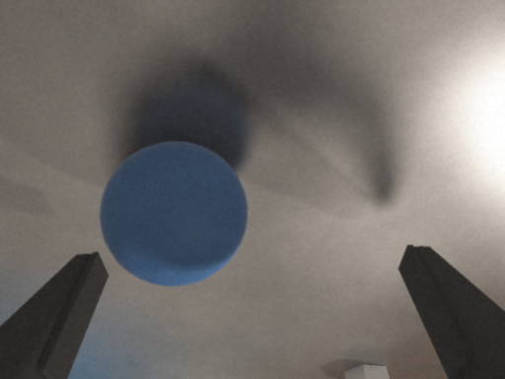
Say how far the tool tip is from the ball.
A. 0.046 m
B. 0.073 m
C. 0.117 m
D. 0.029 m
A.
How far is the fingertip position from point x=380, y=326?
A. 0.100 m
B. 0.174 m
A.
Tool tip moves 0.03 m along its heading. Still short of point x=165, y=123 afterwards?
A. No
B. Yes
A.
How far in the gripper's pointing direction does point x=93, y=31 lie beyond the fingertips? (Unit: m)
0.015 m.
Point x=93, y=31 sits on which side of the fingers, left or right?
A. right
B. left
B.
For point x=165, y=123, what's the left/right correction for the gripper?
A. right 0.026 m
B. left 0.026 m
B.
